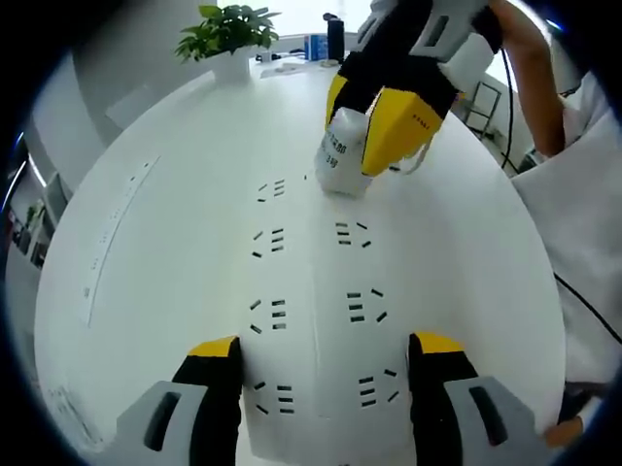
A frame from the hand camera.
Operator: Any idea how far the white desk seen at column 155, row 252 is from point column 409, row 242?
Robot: 23.7 cm
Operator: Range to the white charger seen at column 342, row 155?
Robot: 11.7 cm
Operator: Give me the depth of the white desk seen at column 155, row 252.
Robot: 15.7 cm
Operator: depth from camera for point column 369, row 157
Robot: 9.3 cm
